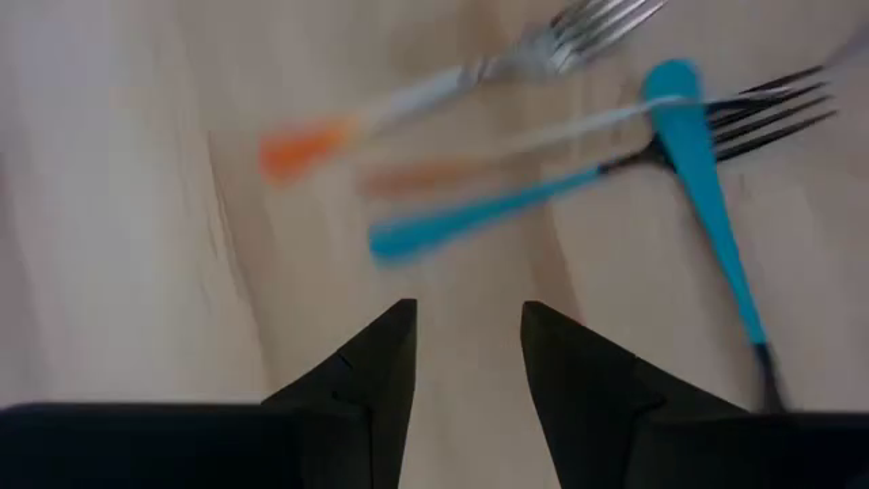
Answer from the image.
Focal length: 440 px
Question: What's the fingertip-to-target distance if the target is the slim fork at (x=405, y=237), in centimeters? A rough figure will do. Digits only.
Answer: 9

